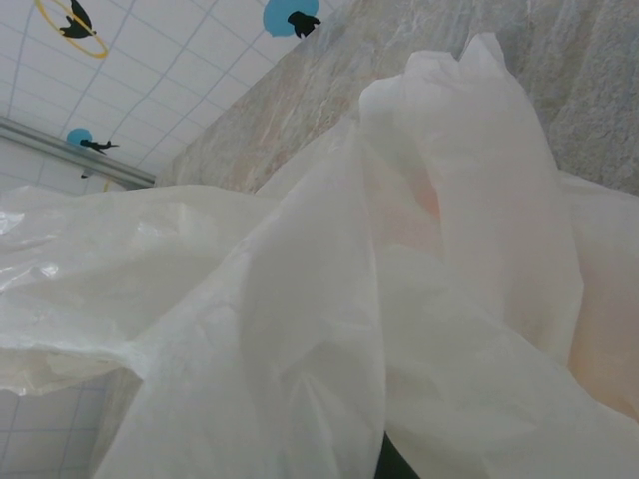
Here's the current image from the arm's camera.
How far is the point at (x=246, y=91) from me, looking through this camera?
66.0 cm
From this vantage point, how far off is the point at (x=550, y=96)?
24.5 cm
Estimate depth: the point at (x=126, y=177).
88.2 cm
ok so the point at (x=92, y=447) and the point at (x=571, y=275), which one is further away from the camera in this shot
the point at (x=92, y=447)
